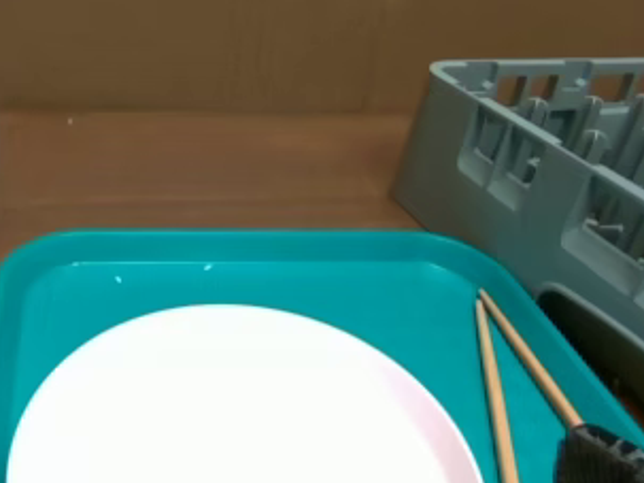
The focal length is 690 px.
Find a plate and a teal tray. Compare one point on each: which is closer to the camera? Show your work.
Plate: at (236, 458), depth ~ 29.2 cm
Teal tray: at (387, 284), depth ~ 42.2 cm
Comparison: 29.2 < 42.2
Closer: plate
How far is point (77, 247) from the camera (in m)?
0.400
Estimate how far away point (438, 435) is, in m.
0.301
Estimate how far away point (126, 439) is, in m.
0.292
